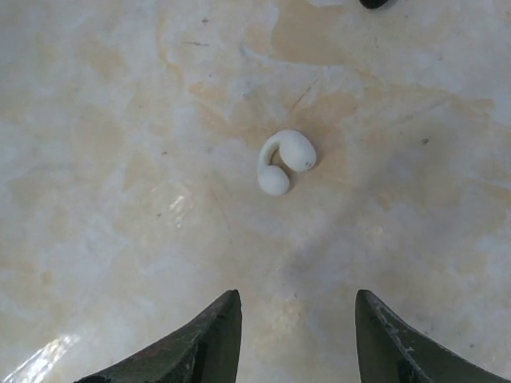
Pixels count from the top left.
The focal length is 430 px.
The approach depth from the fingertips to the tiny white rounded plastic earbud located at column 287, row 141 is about 64 mm.
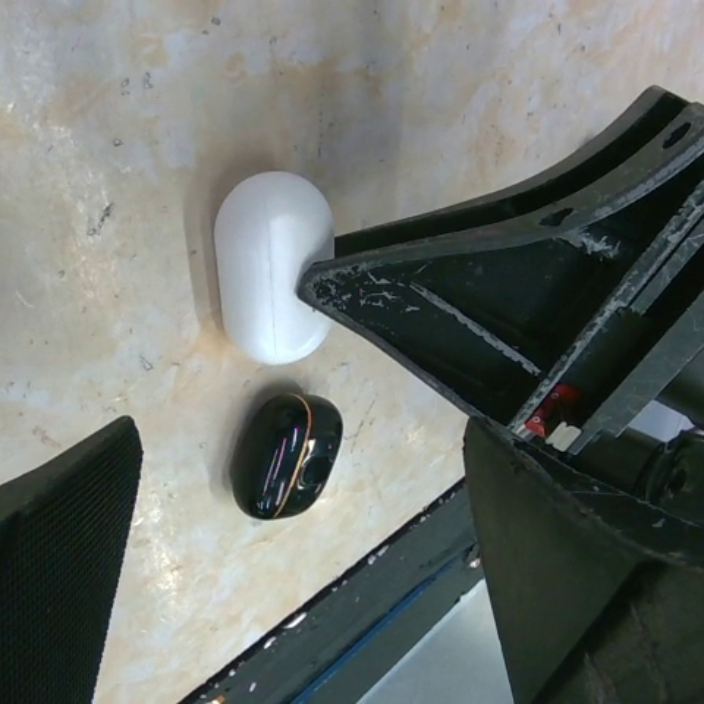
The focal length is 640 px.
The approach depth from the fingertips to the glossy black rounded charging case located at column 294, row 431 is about 53 mm.
